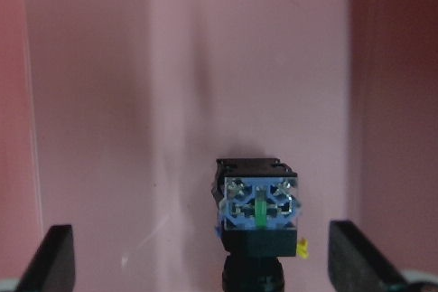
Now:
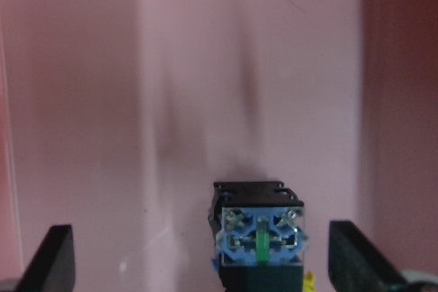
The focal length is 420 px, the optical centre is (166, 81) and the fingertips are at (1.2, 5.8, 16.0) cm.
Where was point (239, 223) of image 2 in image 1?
[240, 192]
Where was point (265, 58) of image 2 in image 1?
[263, 48]
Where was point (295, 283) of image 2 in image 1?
[290, 246]
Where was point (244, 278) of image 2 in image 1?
[244, 241]
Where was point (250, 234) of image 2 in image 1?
[249, 202]
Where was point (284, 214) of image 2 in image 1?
[280, 184]
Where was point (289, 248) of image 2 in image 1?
[284, 214]
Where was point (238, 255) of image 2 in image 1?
[239, 221]
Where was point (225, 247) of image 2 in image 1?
[227, 213]
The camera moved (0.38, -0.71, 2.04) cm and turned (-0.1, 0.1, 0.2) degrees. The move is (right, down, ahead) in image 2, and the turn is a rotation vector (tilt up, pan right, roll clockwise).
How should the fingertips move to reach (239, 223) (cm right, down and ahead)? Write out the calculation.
Match in image 1: (240, 192)
Lens distortion: small
With the camera's turn undone = (240, 192) rotated by (0.1, -0.1, -0.2) degrees = (240, 191)
Parallax in y = 191 - 223 = -32 px
Pixels from centre = 191 - 81 = 110 px
Depth = (focal length * move down - pixels from centre * move ahead) / parallax = (420 * (-0.71) - 110 * 2.04) / (-32) = (-298.2 - 224.4) / (-32) = -522.6 / (-32) = 16.3 cm
Right of the camera = (x - centre x) * depth / focal length = (239 - 166) * 16.3 / 420 = 2.8 cm
Down from the camera = (y - centre y) * depth / focal length = (223 - 81) * 16.3 / 420 = 5.5 cm
Offset = (right, down, depth) - fingertips = (2.8, 5.5, 16.3) - (1.2, 5.8, 16.0) = (1.6, -0.3, 0.3) cm
Between the fingers? yes
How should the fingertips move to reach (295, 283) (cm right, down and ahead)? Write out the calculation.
Match in image 1: (290, 246)
Lens distortion: small
With the camera's turn undone = (290, 246) rotated by (0.1, -0.1, -0.2) degrees = (290, 245)
Parallax in y = 245 - 283 = -38 px
Pixels from centre = 245 - 81 = 164 px
Depth = (focal length * move down - pixels from centre * move ahead) / parallax = (420 * (-0.71) - 164 * 2.04) / (-38) = (-298.2 - 334.56) / (-38) = -632.76 / (-38) = 16.7 cm
Right of the camera = (x - centre x) * depth / focal length = (295 - 166) * 16.7 / 420 = 5.1 cm
Down from the camera = (y - centre y) * depth / focal length = (283 - 81) * 16.7 / 420 = 8.0 cm
Offset = (right, down, depth) - fingertips = (5.1, 8.0, 16.7) - (1.2, 5.8, 16.0) = (3.9, 2.2, 0.7) cm
Between the fingers? no
